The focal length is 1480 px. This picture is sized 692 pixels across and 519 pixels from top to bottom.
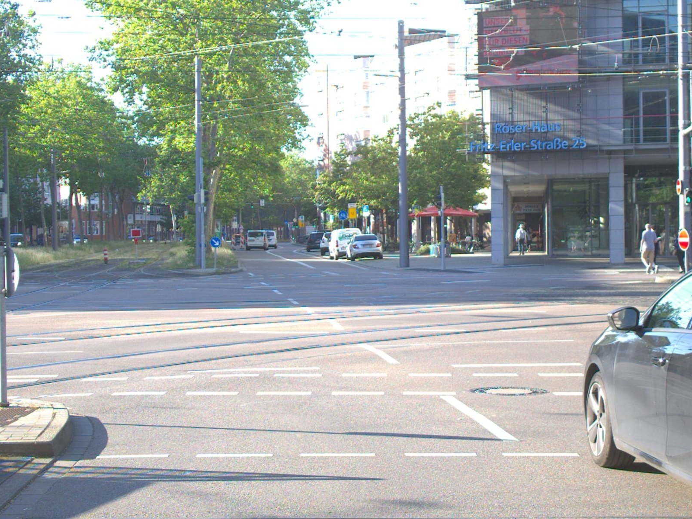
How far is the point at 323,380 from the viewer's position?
15.6 m

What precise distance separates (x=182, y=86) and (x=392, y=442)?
6751 cm

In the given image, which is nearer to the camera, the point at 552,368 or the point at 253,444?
the point at 253,444

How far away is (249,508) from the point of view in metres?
8.33

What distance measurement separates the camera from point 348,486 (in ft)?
29.8

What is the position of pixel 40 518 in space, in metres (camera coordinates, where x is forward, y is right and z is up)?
(8.07, -1.67, -1.40)

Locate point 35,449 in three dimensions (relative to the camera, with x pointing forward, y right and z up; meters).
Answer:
(10.12, -2.12, -1.29)

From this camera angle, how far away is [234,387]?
1497 centimetres

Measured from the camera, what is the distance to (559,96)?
63167 mm

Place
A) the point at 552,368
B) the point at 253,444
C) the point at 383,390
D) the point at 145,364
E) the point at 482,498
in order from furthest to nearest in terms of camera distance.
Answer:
the point at 145,364
the point at 552,368
the point at 383,390
the point at 253,444
the point at 482,498

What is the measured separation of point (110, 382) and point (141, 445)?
5062mm

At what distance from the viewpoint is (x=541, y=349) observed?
755 inches

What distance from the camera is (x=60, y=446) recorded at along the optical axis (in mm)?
10134

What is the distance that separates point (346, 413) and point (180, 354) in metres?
6.89

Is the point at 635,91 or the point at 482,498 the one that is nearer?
the point at 482,498

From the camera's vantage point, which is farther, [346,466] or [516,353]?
[516,353]

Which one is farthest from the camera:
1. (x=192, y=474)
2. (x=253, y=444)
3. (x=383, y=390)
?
(x=383, y=390)

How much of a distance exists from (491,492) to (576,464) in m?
1.38

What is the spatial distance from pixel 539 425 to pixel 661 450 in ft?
12.2

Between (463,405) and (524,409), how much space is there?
24.7 inches

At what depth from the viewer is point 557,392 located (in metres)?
14.6

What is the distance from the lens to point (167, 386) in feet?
49.4

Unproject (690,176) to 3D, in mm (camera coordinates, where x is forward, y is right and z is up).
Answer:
(67341, 15641, 3759)
